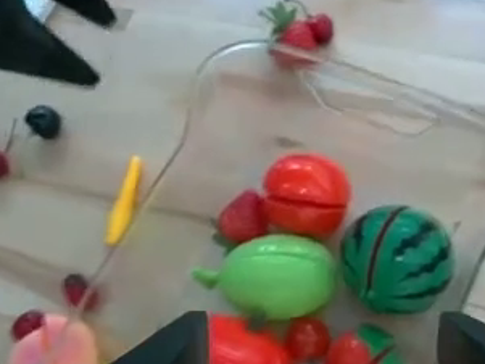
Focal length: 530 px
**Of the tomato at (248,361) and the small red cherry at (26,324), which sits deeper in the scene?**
small red cherry

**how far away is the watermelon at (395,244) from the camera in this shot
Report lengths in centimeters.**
27.3

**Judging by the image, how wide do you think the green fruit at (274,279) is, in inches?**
1.8

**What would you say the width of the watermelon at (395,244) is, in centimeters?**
5.8

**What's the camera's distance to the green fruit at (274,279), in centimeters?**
28.6

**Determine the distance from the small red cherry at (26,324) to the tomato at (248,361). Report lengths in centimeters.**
15.5

